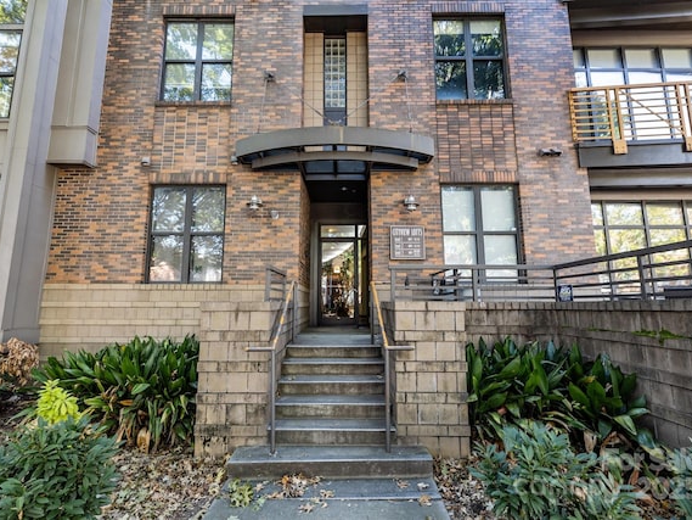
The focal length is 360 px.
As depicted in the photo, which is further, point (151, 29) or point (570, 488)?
point (151, 29)

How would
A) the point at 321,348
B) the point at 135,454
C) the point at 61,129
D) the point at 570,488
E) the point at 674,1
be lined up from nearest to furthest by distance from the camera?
the point at 570,488 < the point at 135,454 < the point at 321,348 < the point at 61,129 < the point at 674,1

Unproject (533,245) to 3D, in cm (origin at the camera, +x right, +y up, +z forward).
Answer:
(396, 31, 778)

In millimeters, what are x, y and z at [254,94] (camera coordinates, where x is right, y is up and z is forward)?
(-2030, 3670, 8024)

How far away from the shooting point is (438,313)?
455 centimetres

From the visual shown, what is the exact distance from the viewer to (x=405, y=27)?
8426 mm

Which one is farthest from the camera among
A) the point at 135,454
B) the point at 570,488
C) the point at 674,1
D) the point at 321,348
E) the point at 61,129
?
the point at 674,1

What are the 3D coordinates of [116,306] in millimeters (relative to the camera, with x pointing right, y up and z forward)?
(-4664, -935, 7279)

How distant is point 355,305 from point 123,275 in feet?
17.6

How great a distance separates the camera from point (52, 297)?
7.24 meters

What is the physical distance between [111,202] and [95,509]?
21.9 ft

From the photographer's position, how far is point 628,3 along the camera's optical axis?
9.05 metres

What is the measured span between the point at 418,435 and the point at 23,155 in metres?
8.54

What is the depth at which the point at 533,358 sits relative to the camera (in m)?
4.81

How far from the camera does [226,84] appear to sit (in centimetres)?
827

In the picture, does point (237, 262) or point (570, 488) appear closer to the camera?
point (570, 488)

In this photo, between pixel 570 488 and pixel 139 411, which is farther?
pixel 139 411

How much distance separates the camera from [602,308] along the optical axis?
16.0 ft

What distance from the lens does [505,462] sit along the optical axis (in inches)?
107

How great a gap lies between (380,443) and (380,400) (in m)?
0.60

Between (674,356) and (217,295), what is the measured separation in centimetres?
702

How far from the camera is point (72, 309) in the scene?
7.23m

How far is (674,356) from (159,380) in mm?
6040
